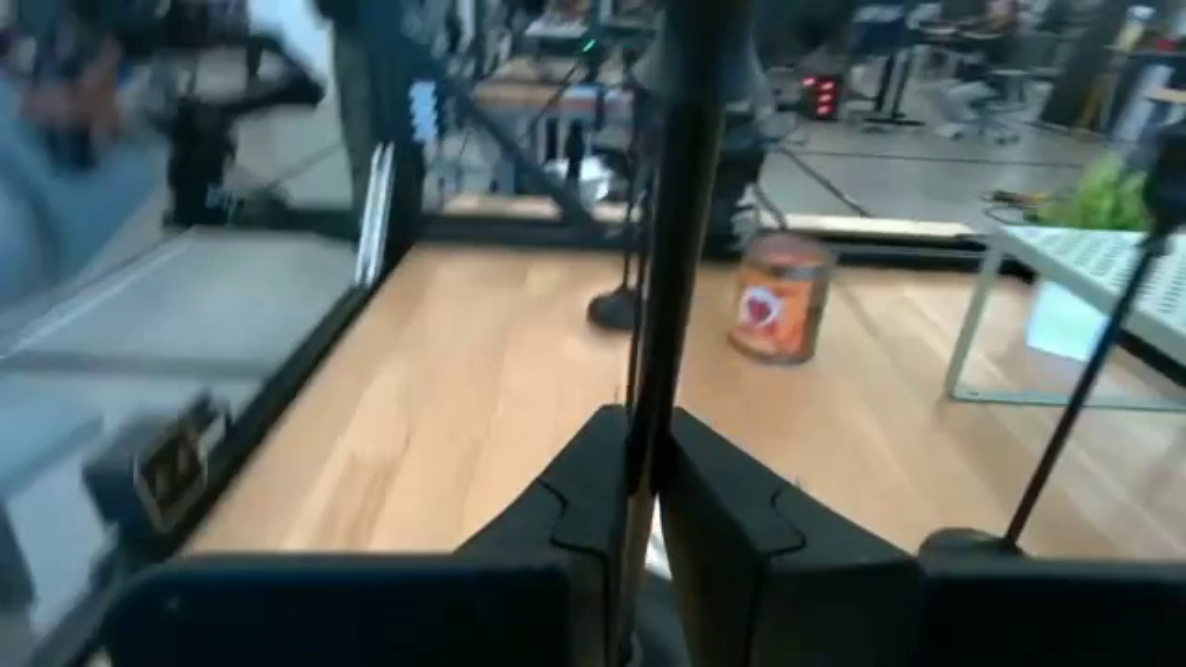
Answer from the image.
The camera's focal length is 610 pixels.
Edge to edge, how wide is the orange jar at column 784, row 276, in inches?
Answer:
About 2.7 in.
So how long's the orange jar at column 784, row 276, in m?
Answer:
Somewhere around 0.111 m.
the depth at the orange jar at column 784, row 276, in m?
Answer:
I'd say 0.474 m.
